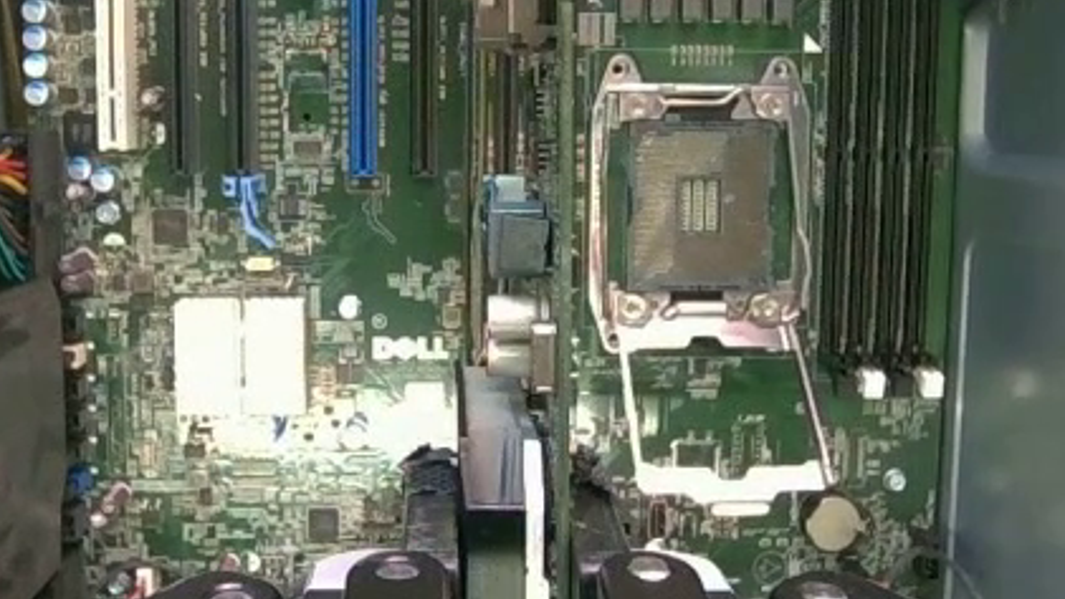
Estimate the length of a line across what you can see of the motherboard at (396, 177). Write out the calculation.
Physical size ≈ 30.3 cm
Endpoints: (67, 187), (950, 162)
Size in pixels = √((950 - 67)² + (187 - 162)²) = 883 px
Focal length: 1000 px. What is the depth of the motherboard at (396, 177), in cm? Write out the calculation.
Distance from the camera = focal length · physical size / size in pixels = 1000 · 30.3 / 883 = 34.3 cm
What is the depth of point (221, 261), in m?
0.342
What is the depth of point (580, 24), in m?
0.339
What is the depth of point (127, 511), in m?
0.349
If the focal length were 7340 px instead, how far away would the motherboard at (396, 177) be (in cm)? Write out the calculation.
Distance from the camera = focal length · physical size / size in pixels = 7340 · 30.3 / 883 = 251.9 cm
